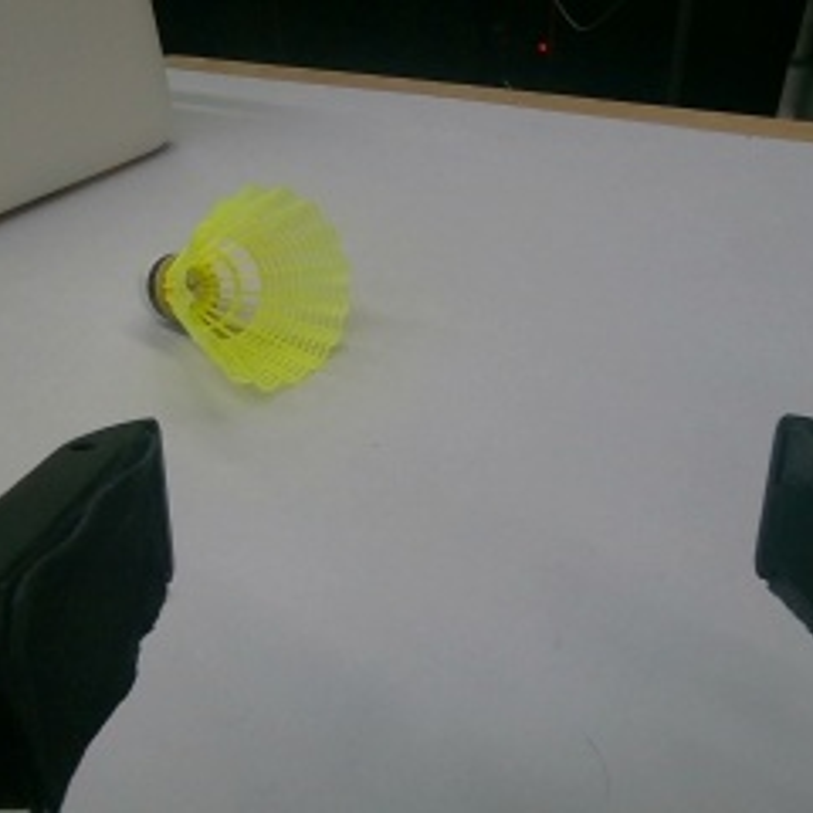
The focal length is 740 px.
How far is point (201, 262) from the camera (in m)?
0.253
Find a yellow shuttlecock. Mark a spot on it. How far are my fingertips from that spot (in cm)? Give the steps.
Where the fingertips would meet: pixel (460, 449), depth ~ 11.2 cm
Yellow shuttlecock: pixel (252, 289), depth ~ 26.5 cm
Forward = object depth - fingertip depth = 26.5 - 11.2 = 15.3 cm
Right of the fingertips ~ -6.3 cm
Down from the fingertips ~ -4.8 cm
Straight-line distance = sqrt(forward**2 + right**2 + down**2) = sqrt(15.3**2 + (-6.3)**2 + (-4.8)**2) = 17.2 cm
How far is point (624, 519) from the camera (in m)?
0.192
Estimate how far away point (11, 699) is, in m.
0.060
